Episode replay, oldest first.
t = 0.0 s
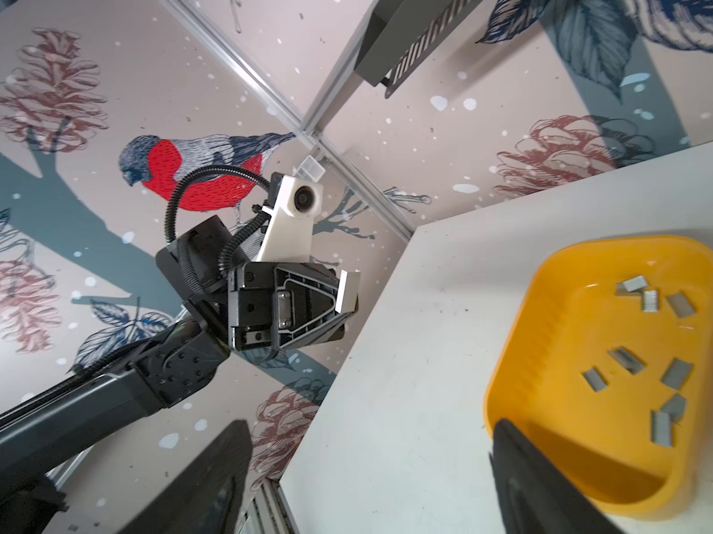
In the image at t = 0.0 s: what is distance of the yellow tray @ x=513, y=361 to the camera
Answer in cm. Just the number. 34.7
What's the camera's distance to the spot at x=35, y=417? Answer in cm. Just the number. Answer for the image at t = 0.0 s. 28.0
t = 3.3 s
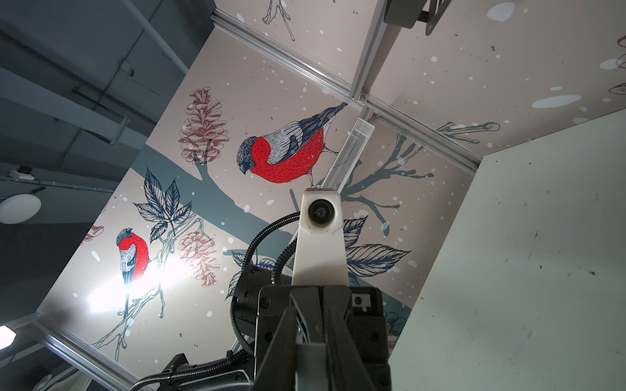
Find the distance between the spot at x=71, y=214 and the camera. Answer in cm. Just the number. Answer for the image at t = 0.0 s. 61.7
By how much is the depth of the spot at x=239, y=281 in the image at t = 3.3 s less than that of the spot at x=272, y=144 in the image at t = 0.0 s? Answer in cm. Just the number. 54.6
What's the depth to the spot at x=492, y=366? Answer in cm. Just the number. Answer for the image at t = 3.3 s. 33.7
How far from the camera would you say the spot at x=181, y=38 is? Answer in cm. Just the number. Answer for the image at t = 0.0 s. 71.5
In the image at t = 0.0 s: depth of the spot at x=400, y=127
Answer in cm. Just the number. 67.4
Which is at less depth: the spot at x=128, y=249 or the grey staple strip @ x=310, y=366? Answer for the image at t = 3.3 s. grey staple strip @ x=310, y=366
